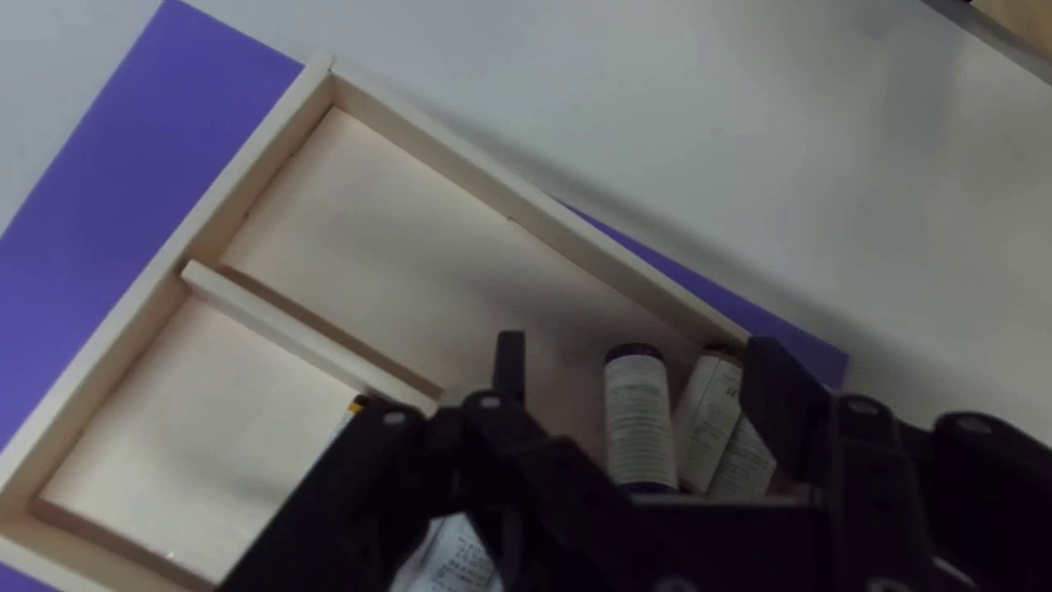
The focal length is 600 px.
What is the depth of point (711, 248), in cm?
28.0
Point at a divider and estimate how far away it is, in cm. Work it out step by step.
Position in the image: (283, 322)
Opposite edges: (182, 270), (414, 406)
Size in pixels = √((414 − 182)² + (406 − 270)²) = 269 px
Physical size ≈ 8.3 cm
Distance = focal length × physical size ÷ size in pixels = 600 × 8.3 ÷ 269 = 18.5 cm
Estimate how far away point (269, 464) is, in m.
0.206
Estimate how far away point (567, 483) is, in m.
0.091
